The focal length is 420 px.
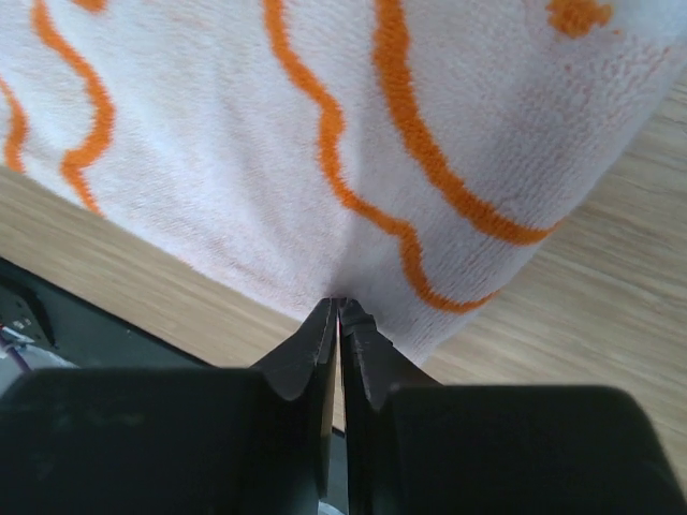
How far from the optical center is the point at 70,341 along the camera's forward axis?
326mm

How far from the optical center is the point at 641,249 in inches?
4.31

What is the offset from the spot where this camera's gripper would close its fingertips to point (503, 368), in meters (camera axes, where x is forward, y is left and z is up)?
(0.008, -0.063, -0.024)

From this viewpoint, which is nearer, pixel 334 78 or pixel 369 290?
pixel 334 78

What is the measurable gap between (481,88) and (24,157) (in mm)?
162

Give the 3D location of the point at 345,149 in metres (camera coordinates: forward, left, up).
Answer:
(0.109, 0.000, 0.028)

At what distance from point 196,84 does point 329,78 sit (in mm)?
39

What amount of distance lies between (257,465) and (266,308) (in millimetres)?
162

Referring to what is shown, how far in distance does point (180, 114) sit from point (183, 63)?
1.5cm

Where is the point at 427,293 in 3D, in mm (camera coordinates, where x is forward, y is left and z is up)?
(128, -25, -11)

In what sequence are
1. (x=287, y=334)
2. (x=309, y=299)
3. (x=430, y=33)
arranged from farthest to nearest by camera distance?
(x=287, y=334), (x=309, y=299), (x=430, y=33)

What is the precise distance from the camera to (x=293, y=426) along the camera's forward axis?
49mm

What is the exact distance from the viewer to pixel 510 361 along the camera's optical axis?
154 millimetres

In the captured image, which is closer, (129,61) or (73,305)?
(129,61)

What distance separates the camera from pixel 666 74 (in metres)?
0.08

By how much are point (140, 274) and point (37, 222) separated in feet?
0.24

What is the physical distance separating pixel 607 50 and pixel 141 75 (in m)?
0.12

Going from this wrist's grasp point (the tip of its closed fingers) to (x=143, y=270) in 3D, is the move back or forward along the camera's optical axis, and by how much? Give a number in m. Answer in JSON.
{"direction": "forward", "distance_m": 0.073}

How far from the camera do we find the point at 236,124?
0.380ft

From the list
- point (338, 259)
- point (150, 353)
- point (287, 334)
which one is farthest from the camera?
point (150, 353)

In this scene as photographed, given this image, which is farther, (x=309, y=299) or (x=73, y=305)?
(x=73, y=305)

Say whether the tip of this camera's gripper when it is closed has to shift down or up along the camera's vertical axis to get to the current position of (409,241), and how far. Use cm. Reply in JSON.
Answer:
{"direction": "up", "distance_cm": 2.2}

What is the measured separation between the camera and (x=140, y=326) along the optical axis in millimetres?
267

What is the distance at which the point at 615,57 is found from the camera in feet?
0.25

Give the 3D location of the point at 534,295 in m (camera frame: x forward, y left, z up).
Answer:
(0.132, -0.060, -0.012)

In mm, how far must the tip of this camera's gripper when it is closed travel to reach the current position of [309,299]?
13

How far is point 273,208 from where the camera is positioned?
0.13 meters
